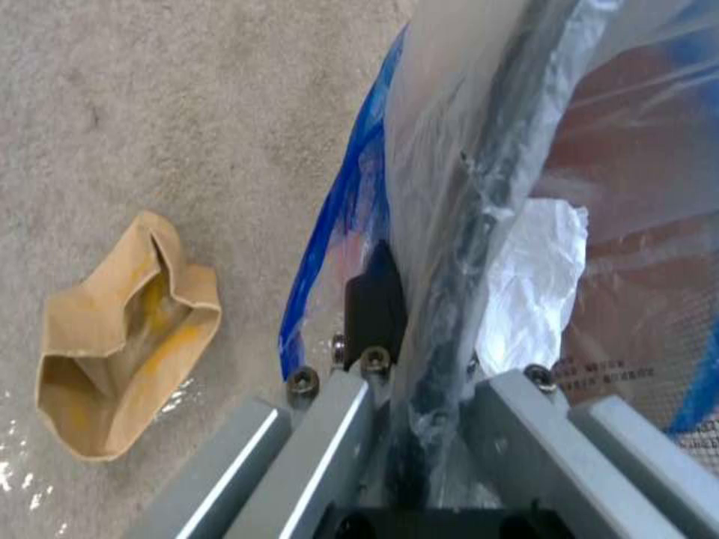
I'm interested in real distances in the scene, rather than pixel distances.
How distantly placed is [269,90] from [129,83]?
0.14m

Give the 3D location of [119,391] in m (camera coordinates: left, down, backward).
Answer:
(0.230, 0.089, -0.349)

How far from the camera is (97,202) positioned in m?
0.36

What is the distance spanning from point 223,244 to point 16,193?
0.19 meters

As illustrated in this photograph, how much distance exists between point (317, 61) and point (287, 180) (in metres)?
0.10

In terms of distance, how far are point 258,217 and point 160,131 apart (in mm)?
115

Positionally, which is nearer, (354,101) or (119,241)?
(119,241)

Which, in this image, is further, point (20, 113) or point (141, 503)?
point (141, 503)

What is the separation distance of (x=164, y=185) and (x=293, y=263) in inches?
5.66

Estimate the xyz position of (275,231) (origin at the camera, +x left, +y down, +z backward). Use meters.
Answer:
(0.091, -0.030, -0.400)

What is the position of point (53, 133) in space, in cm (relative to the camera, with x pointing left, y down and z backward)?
(29.0, -9.6, -34.4)

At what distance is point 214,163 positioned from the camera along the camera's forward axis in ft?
1.26

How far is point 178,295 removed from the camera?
316 mm

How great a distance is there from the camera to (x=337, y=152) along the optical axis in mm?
412

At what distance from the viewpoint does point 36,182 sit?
343 mm

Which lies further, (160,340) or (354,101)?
(354,101)

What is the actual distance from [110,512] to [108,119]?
304 mm

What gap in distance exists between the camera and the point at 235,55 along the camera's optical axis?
1.247 ft

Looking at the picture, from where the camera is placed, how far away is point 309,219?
0.41 metres

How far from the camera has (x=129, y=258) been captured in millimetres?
339

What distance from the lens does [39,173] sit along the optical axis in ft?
1.12
